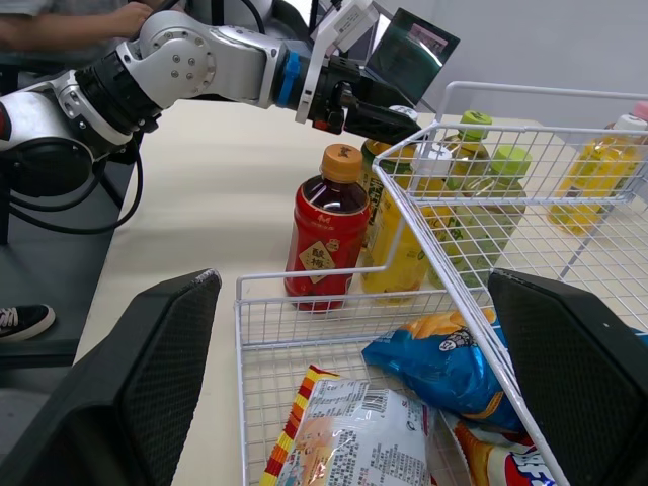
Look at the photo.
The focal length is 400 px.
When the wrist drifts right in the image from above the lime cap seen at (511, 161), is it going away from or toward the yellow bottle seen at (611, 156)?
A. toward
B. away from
A
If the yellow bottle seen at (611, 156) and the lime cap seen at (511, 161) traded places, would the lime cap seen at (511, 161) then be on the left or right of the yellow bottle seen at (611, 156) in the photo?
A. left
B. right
B
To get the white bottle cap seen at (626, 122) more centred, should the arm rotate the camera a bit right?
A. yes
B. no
A
